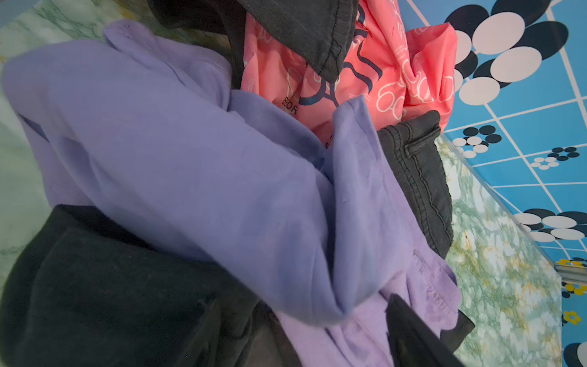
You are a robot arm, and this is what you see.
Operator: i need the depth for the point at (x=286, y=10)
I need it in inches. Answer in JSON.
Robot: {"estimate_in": 6.4}
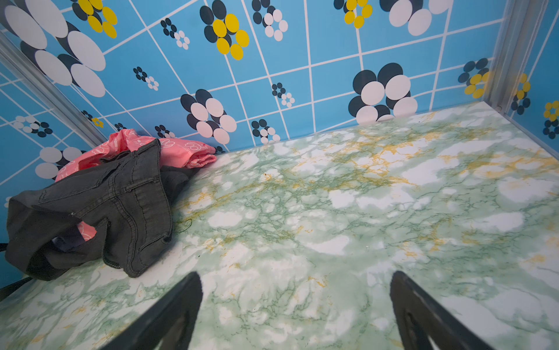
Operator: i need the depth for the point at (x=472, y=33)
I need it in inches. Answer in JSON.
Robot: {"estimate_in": 15.3}
